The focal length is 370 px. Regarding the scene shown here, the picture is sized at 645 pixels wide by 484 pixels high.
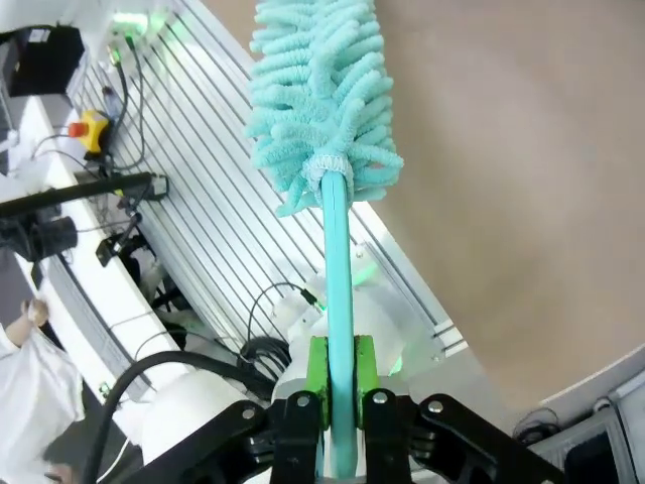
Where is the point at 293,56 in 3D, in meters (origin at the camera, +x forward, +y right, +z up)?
(0.151, -0.008, 0.088)

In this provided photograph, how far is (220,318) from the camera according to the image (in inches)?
29.25

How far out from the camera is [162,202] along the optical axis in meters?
0.71

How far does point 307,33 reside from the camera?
0.15m

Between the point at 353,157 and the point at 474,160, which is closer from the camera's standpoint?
the point at 353,157

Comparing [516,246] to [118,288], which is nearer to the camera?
[516,246]

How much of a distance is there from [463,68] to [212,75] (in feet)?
1.43

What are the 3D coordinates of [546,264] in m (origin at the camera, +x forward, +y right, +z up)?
(0.318, 0.237, -0.013)

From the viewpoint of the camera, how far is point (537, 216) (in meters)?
0.31

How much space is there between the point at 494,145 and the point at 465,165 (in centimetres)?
3.6

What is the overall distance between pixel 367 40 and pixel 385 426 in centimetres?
15.4

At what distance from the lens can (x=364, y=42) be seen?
0.15 metres

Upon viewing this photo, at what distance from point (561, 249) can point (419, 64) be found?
233 mm

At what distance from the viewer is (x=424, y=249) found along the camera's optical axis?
382 mm

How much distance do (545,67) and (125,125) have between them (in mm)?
739

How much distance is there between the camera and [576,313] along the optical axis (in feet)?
1.02

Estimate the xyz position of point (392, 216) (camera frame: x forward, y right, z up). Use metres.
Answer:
(0.390, 0.088, 0.039)

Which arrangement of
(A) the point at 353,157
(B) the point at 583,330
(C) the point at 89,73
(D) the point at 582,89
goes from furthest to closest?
(C) the point at 89,73 → (B) the point at 583,330 → (D) the point at 582,89 → (A) the point at 353,157

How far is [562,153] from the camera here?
280 millimetres

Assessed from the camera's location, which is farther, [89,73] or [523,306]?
[89,73]

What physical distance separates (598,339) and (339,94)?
1.226 feet

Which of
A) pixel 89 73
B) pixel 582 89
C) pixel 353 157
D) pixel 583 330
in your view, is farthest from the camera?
pixel 89 73

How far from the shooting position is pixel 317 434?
8.9 cm
